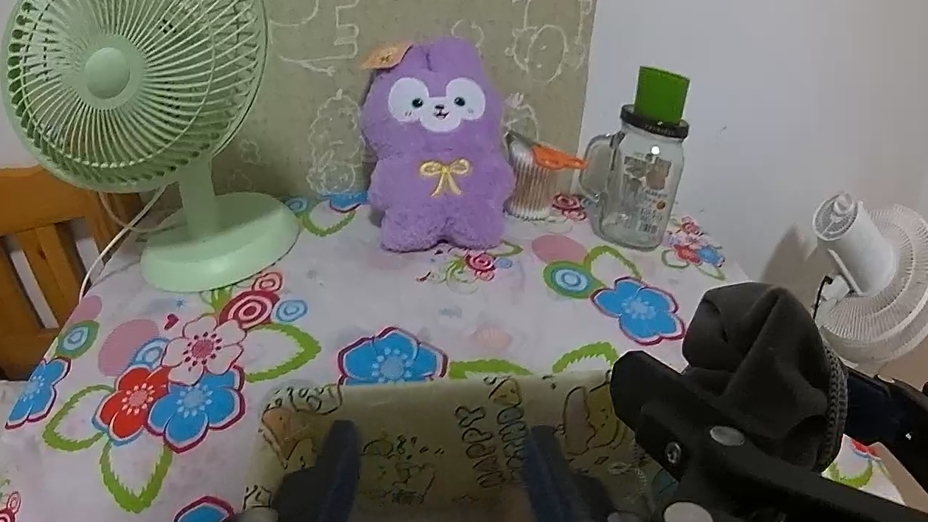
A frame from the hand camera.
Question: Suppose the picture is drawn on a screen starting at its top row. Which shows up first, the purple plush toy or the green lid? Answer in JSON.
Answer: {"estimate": "the green lid"}

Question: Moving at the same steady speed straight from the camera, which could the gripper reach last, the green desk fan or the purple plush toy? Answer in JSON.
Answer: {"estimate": "the purple plush toy"}

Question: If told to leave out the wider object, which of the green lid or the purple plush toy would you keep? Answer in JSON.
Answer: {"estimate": "the green lid"}

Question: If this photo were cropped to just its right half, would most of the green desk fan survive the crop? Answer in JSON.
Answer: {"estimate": "no"}

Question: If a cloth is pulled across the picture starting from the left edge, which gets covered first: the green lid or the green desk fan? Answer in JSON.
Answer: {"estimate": "the green desk fan"}

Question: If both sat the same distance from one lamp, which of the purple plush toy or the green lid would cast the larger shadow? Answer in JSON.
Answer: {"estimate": "the purple plush toy"}

